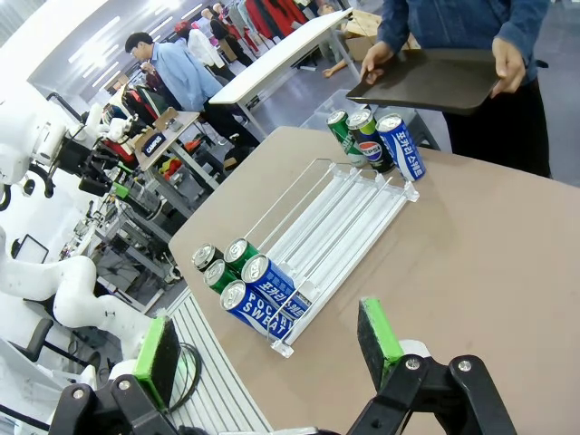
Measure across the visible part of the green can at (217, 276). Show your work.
Real span ≈ 4.7 cm
Opposite edges: (208, 285), (228, 267)
Span in pixels = √((228 - 208)² + (285 - 267)²) = 27 px
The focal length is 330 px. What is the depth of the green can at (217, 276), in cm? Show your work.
Distance = focal length × real span / span in pixels = 330 × 4.7 / 27 = 57.4 cm
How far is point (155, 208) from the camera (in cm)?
68.5
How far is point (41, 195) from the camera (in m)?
2.19
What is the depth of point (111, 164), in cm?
62.9
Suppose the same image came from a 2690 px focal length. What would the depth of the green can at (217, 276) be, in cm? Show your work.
Distance = focal length × real span / span in pixels = 2690 × 4.7 / 27 = 468.3 cm
